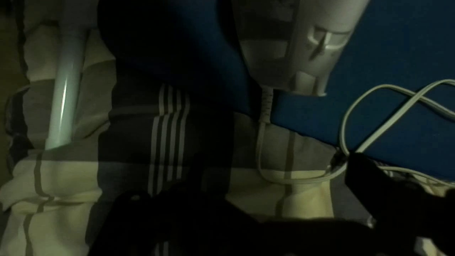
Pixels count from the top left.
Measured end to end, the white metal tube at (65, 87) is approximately 14.9 centimeters.
